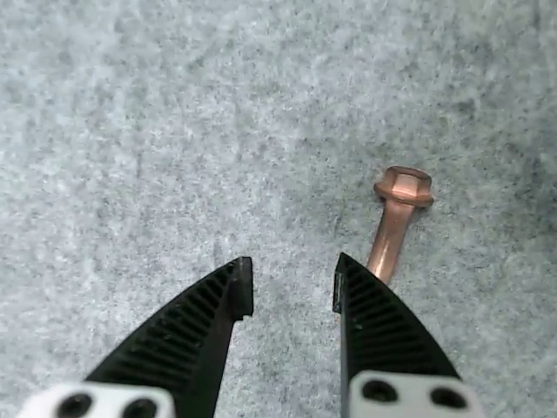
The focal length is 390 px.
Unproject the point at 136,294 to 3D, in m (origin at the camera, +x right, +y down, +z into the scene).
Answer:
(-0.052, 0.036, 0.158)

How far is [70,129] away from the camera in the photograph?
0.462 feet

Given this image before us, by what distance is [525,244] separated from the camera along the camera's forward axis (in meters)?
0.150

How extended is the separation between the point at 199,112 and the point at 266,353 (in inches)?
3.97

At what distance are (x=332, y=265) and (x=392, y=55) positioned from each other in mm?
79

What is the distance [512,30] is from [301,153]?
8.1 cm

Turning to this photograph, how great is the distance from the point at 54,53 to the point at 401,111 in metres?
0.121

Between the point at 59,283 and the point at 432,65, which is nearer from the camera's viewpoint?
the point at 432,65

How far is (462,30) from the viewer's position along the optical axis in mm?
132

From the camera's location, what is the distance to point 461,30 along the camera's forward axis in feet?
0.434

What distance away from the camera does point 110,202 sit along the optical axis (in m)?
0.148

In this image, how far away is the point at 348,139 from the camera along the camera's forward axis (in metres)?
0.141

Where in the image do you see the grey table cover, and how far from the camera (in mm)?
(175, 104), 138 mm

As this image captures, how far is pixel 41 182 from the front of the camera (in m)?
0.146

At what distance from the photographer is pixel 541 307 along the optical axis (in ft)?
0.514

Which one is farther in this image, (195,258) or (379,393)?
(195,258)

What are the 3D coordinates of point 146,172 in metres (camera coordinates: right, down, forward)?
(-0.044, -0.011, 0.145)

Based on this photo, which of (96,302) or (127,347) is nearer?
(127,347)
